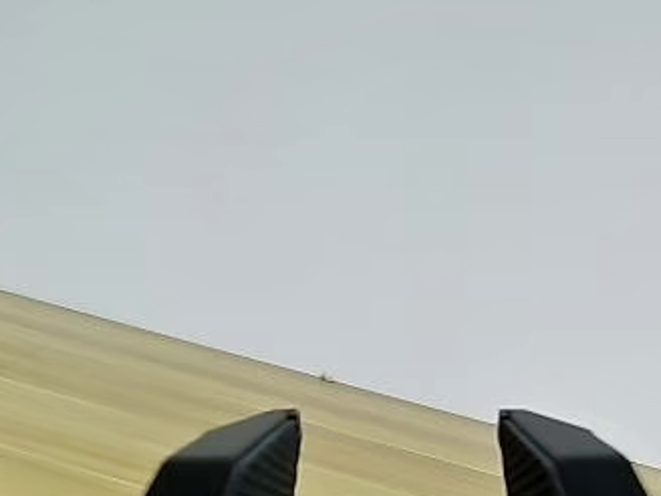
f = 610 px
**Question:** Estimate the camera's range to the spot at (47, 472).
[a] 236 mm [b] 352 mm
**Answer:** [b]

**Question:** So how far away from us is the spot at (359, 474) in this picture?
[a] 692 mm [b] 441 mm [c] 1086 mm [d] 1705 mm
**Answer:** [b]

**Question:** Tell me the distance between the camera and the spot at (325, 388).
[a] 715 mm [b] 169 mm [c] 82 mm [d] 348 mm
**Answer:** [a]

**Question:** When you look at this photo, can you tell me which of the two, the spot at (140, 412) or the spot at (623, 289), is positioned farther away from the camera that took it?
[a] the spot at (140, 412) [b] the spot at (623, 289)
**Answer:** [b]

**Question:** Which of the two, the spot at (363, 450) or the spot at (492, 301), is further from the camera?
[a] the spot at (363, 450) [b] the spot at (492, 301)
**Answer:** [b]

